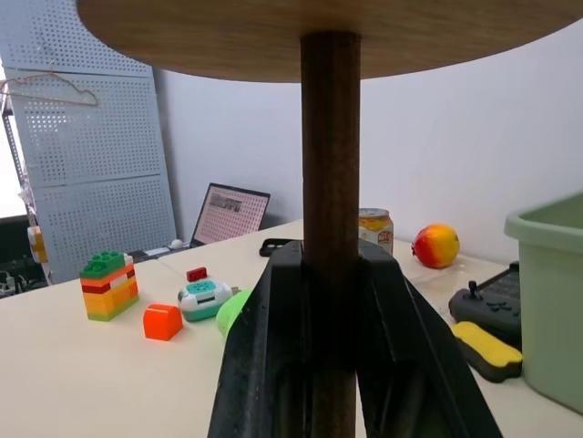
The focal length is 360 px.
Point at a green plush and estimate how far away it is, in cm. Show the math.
Position in the image: (223, 318)
Opposite edges: (219, 329), (241, 291)
Size in pixels = sqrt((241 - 219)^2 + (329 - 291)^2) = 44 px
Physical size: about 4.8 cm
Distance = focal length * physical size / size in pixels = 360 * 4.8 / 44 = 39.3 cm
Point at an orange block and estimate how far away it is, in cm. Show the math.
Position in the image: (162, 318)
Opposite edges: (143, 322), (181, 322)
Size in pixels = 181 - 143 = 38 px
Physical size: about 4.5 cm
Distance = focal length * physical size / size in pixels = 360 * 4.5 / 38 = 42.6 cm
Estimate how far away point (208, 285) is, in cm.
48.9
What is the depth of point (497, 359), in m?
0.33
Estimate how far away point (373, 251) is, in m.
0.09
